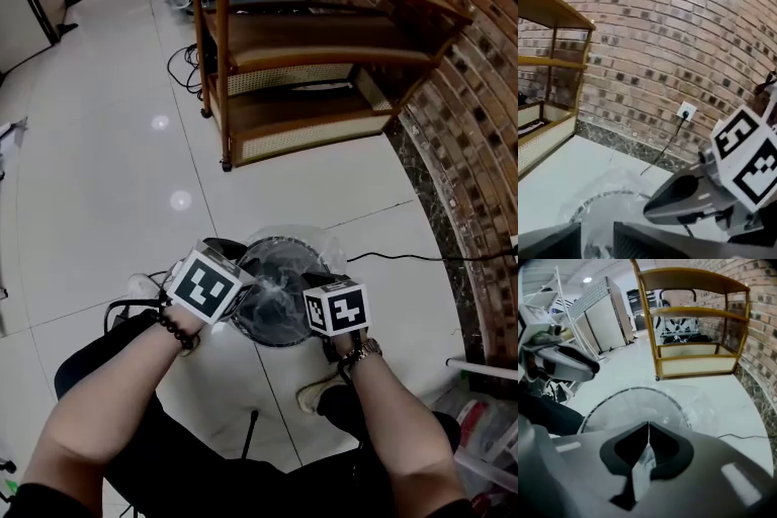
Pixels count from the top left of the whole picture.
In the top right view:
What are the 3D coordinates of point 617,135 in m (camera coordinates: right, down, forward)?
(-0.184, 0.034, 0.847)

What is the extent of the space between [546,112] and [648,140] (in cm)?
70.3

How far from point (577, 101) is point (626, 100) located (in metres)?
0.289

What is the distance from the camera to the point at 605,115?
0.825 metres

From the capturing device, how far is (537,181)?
0.388 meters

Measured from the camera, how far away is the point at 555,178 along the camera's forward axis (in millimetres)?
448

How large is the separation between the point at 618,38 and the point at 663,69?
0.288 m

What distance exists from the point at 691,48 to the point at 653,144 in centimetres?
56.9

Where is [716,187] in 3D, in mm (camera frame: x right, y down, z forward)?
(86, 64, 159)

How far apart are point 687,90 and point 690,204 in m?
0.707

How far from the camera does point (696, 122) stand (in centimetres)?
83.7

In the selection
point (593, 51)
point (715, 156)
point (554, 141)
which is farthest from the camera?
point (593, 51)

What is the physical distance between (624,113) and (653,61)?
1.073 feet

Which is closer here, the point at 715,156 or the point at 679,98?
the point at 715,156

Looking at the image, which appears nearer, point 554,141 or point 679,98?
point 554,141

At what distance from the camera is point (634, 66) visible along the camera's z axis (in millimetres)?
743

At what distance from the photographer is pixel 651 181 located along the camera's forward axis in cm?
73.3

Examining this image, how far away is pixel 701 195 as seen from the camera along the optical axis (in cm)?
16.4

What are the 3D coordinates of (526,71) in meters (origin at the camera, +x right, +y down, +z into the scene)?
(-0.796, -0.476, 0.705)

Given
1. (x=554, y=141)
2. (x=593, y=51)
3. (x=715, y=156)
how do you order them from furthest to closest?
(x=593, y=51), (x=554, y=141), (x=715, y=156)

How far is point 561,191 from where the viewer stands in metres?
0.413

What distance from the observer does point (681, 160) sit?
0.895m

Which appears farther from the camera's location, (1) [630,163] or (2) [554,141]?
(1) [630,163]
